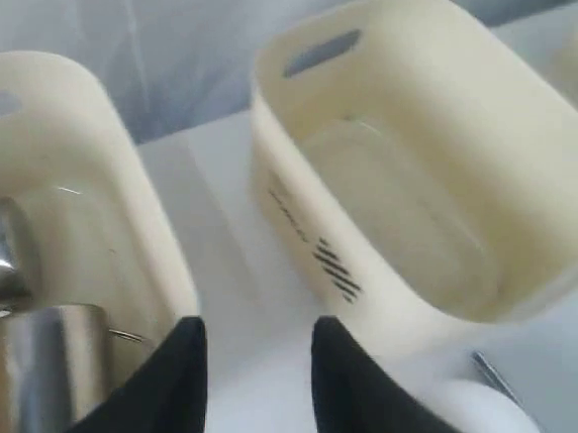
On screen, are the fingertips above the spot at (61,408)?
yes
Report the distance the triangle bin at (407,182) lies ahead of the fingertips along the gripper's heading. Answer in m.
about 0.360m
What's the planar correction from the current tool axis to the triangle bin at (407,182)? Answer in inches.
5.8in to the right; 2.4in down
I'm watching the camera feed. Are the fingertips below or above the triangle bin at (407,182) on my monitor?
below
